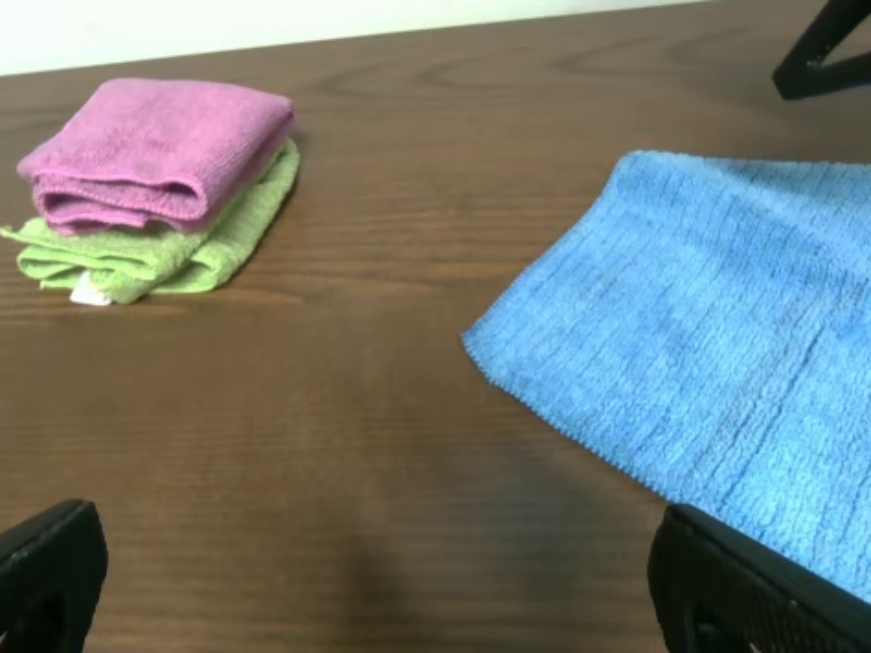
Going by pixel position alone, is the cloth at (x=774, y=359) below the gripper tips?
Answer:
No
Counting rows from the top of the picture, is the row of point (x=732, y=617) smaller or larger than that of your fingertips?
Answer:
Larger
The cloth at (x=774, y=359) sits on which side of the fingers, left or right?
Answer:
Right
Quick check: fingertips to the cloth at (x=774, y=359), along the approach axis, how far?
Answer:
0.161 m
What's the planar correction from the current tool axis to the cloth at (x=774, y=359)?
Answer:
0.181 m to the right, 0.059 m down
